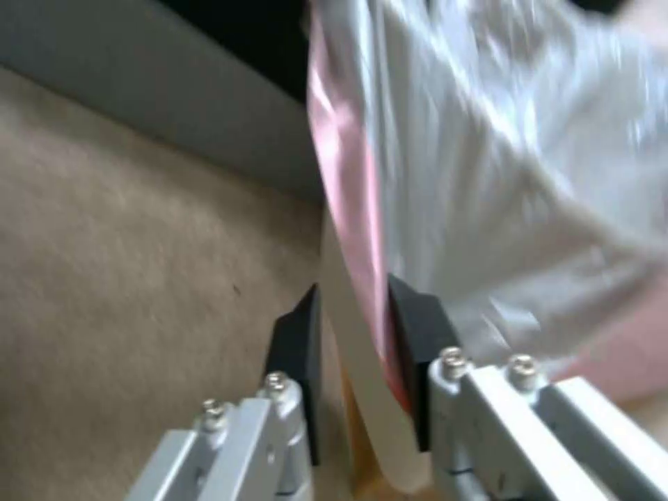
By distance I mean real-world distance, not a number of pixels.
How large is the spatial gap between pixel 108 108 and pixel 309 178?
42.6 cm

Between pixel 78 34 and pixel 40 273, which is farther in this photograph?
pixel 78 34

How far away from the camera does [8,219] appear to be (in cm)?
46.2

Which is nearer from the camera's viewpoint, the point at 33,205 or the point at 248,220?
the point at 33,205

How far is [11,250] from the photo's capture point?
447 millimetres

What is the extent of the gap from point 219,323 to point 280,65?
0.393 meters

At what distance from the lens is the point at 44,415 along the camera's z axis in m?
0.388

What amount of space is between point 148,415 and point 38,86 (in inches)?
19.62

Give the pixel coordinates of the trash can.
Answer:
[362,376]

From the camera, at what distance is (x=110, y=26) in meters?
0.568

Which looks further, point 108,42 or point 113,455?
point 108,42

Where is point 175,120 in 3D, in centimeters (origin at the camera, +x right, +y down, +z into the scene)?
(-32.5, -20.4, 68.5)

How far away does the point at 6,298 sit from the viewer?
41.9cm

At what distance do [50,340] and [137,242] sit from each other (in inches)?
6.73

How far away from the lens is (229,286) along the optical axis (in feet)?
2.069

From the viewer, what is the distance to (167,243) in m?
0.597

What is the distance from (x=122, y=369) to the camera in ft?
1.509

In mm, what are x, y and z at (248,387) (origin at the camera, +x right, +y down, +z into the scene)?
(-142, 164, 552)
